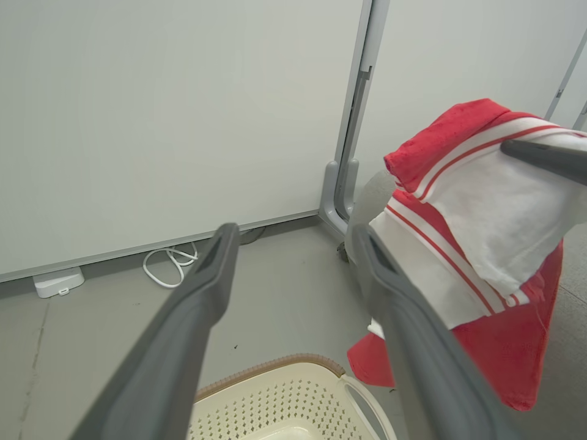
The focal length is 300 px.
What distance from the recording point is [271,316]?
0.68 metres

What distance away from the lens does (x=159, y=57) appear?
53.9 cm

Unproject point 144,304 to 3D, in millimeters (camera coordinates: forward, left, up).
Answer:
(681, 333, -190)

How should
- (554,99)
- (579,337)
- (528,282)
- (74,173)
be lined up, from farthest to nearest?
1. (554,99)
2. (74,173)
3. (579,337)
4. (528,282)

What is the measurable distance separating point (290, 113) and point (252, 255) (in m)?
0.40

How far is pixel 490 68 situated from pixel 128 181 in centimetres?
114.4

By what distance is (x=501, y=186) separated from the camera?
201 mm

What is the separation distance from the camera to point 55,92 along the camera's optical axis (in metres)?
0.50

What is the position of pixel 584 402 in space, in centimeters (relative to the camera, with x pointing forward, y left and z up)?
(30.7, -32.5, -20.5)

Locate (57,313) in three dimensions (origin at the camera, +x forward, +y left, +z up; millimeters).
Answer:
(639, 501, -200)

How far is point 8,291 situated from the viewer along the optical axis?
2.205ft

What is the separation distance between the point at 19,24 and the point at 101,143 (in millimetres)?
212

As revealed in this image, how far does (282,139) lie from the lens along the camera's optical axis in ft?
2.45

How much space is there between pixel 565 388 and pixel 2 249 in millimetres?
940

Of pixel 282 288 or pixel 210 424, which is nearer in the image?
pixel 210 424

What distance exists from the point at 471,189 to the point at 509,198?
2.5 centimetres

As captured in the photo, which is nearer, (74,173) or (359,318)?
(74,173)

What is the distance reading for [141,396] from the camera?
5.5 centimetres

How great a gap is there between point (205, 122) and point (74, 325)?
50.2 cm

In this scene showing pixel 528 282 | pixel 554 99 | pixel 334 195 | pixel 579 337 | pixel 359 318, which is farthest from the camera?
pixel 554 99

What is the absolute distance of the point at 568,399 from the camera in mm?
319

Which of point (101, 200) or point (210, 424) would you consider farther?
point (101, 200)

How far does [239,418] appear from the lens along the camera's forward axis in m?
0.44
